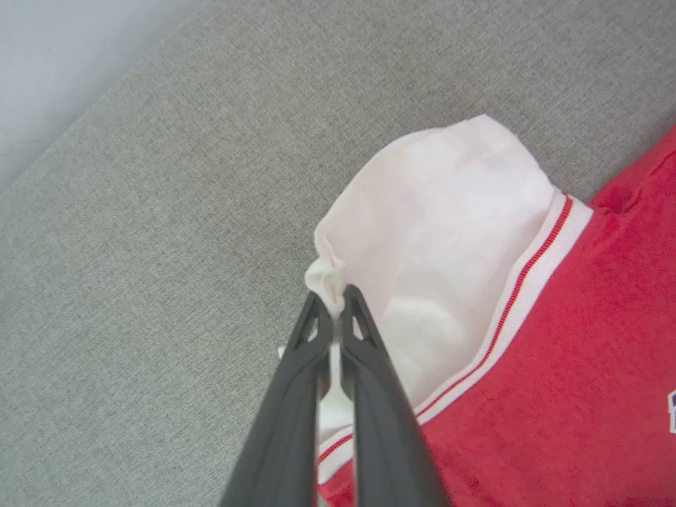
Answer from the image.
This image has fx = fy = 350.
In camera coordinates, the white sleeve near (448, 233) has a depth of 0.155 m.
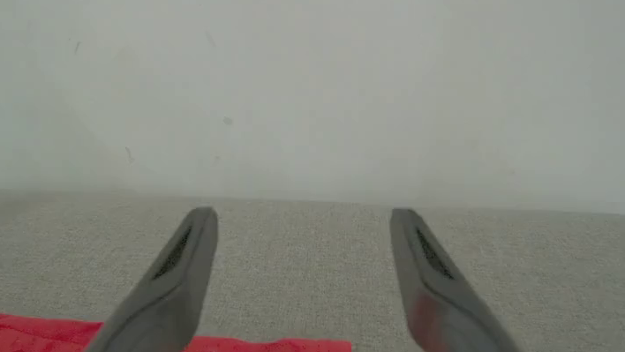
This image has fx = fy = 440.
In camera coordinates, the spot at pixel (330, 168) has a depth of 0.501 m.
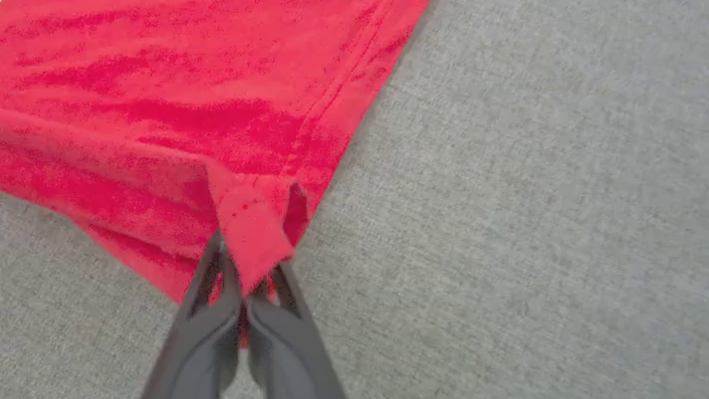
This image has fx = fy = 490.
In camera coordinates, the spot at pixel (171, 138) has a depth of 0.159 m.
